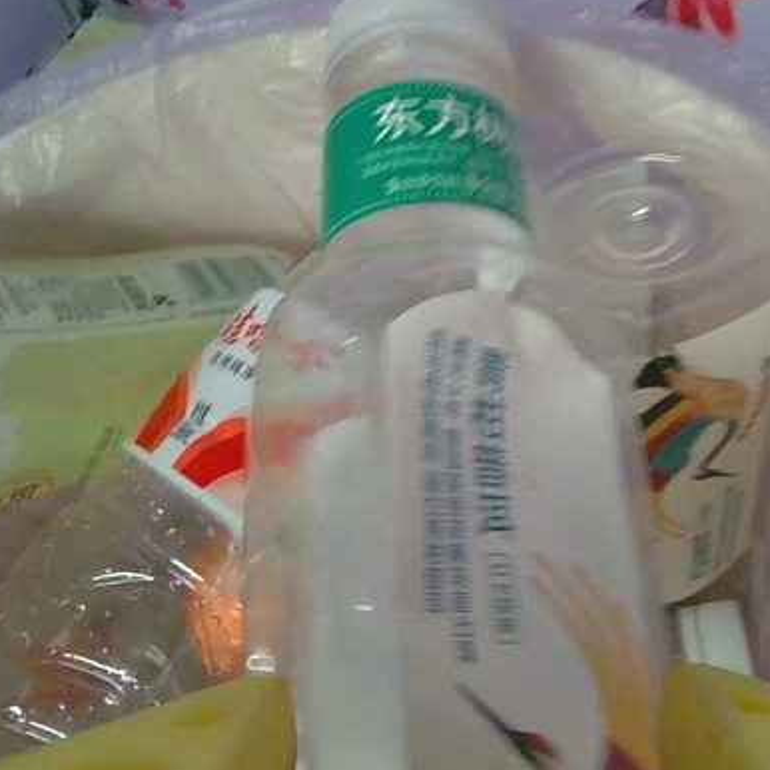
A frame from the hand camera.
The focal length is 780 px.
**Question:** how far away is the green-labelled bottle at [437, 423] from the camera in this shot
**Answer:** 4.4 in

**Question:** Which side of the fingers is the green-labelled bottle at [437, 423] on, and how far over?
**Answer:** 0.2 in left

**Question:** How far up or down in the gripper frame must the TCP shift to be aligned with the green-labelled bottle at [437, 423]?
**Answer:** 0.9 in up

